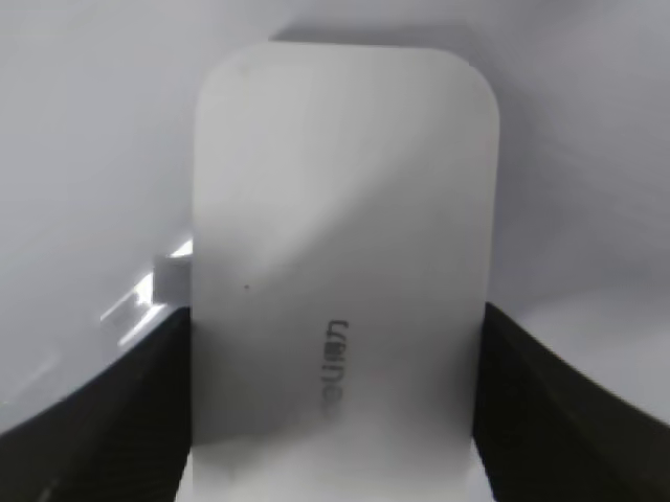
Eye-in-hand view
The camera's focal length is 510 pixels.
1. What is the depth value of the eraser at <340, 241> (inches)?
It's about 4in away.
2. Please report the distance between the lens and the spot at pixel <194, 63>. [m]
The camera is 0.14m from the spot at pixel <194, 63>.
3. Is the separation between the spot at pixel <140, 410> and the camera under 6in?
Yes.
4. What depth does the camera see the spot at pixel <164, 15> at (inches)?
Close to 5in.
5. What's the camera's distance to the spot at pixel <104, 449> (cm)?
Approximately 7cm.
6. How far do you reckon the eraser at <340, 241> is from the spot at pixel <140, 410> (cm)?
Best guess: 5cm.
